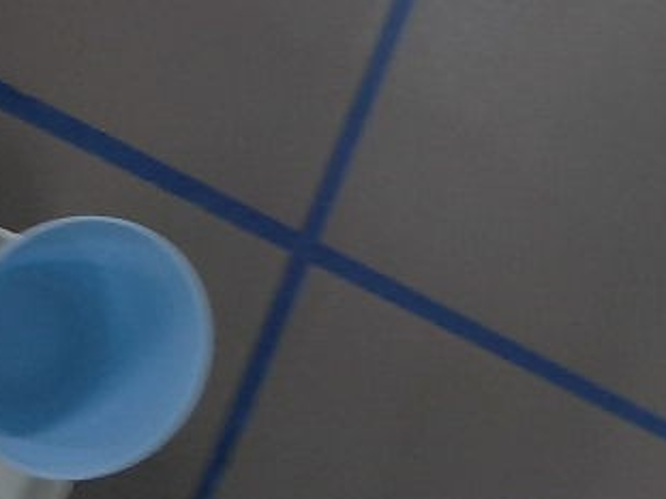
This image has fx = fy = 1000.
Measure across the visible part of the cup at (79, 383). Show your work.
Physical size ≈ 7.6 cm
Opposite edges: (79, 217), (79, 478)
Size in the image = 478 − 217 = 261 px
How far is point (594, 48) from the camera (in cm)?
51.8
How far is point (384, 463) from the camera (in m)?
0.439
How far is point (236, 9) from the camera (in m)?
0.416
